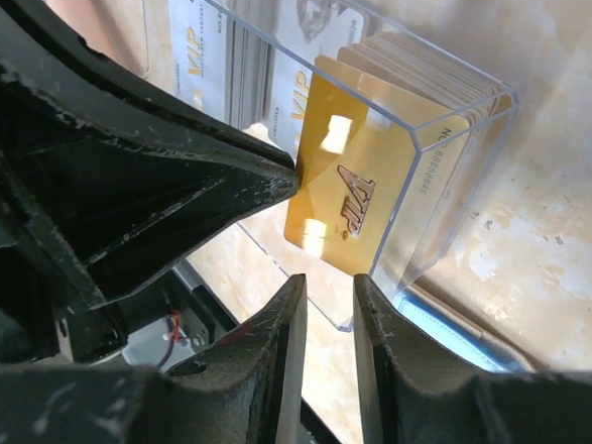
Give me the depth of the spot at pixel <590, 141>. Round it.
Approx. 13 cm
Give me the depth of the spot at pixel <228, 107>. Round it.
Approx. 24 cm
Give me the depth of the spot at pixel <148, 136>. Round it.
Approx. 12 cm
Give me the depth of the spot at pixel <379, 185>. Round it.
Approx. 15 cm
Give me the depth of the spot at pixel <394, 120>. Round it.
Approx. 13 cm
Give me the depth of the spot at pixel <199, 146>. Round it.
Approx. 13 cm
